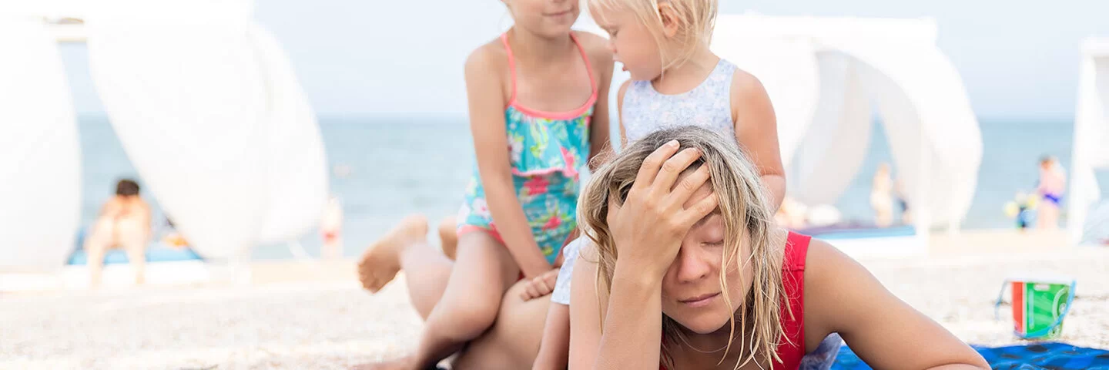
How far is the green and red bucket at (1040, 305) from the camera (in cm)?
364.8
